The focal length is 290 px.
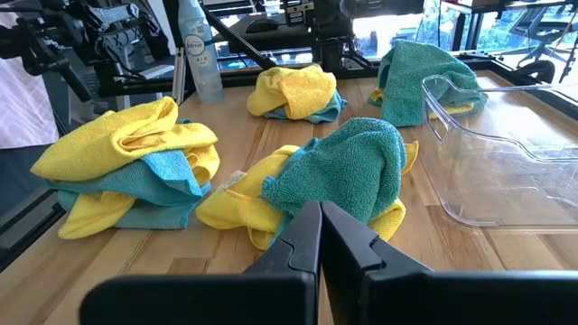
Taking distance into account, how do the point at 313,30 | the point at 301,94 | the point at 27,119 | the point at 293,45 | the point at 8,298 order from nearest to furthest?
the point at 8,298
the point at 301,94
the point at 313,30
the point at 293,45
the point at 27,119

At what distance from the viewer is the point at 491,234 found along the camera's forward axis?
0.936 ft

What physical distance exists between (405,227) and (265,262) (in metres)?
0.28

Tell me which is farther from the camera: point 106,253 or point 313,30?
point 313,30

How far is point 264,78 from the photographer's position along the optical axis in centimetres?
54.9

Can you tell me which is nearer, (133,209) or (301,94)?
(133,209)

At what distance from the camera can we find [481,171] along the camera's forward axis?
273 millimetres

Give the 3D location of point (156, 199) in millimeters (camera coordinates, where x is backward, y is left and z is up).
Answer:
(-313, 147, -38)

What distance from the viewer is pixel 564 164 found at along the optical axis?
0.25 metres

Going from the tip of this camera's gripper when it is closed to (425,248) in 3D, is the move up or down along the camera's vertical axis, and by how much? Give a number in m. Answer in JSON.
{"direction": "down", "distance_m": 0.063}

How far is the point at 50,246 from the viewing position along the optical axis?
330 mm

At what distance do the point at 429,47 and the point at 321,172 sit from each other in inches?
15.49

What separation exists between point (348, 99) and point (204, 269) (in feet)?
1.46

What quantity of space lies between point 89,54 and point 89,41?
0.100 ft

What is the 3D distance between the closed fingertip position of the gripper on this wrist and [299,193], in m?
0.16

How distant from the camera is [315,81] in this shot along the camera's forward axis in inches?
21.24

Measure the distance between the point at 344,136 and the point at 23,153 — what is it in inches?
94.96

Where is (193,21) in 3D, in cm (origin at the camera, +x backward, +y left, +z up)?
(-58.0, 20.0, 28.3)

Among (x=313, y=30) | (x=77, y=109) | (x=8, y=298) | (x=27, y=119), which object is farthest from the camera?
(x=27, y=119)

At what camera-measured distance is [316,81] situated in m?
0.54

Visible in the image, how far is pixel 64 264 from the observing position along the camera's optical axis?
0.998 feet

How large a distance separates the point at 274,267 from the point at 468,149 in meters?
0.25

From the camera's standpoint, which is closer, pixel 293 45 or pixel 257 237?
pixel 257 237

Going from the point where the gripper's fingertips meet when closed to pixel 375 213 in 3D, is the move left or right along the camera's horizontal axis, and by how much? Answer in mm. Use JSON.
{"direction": "right", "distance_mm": 65}

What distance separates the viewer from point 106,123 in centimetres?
33.6

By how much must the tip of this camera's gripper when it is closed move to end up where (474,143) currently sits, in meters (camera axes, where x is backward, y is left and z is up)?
(-0.138, -0.142, 0.035)

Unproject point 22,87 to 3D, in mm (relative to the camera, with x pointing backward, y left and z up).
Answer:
(-1862, 1743, 489)
